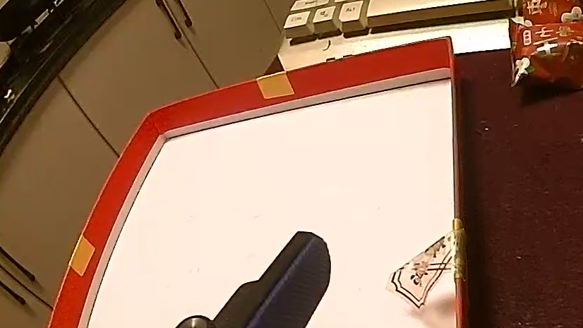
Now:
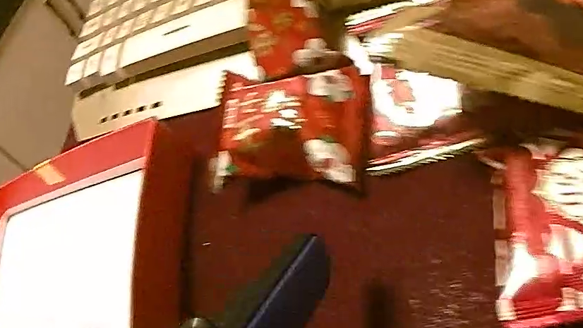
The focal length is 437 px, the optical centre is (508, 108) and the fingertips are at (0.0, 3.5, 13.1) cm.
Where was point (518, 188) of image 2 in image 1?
out of view
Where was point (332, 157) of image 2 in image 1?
out of view
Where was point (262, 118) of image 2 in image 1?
[558, 39]
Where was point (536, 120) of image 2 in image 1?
out of view
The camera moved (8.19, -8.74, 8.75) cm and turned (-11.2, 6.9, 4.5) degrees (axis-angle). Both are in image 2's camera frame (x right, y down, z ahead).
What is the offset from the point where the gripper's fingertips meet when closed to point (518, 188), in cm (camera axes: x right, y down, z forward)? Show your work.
In image 1: out of view, so can't triangulate
Depth by eye ≈ 12.2 cm
Right of the camera = (x − centre x) × depth ÷ focal length = (518 − 508) × 12.2 ÷ 437 = 0.3 cm
Down from the camera = (y − centre y) × depth ÷ focal length = (188 − 108) × 12.2 ÷ 437 = 2.2 cm
From the fingertips = (right, down, depth) − fingertips = (0.3, 2.2, 12.2) − (0.0, 3.5, 13.1) = (0.3, -1.3, -0.9) cm
Between the fingers? maybe
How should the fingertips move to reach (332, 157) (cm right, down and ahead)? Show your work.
In image 1: out of view, so can't triangulate
Depth by eye ≈ 13.8 cm
Right of the camera ≈ -5.9 cm
Down from the camera ≈ 1.6 cm
From the fingertips = (right, down, depth) − fingertips = (-5.9, 1.6, 13.8) − (0.0, 3.5, 13.1) = (-5.9, -1.9, 0.7) cm
Between the fingers? no
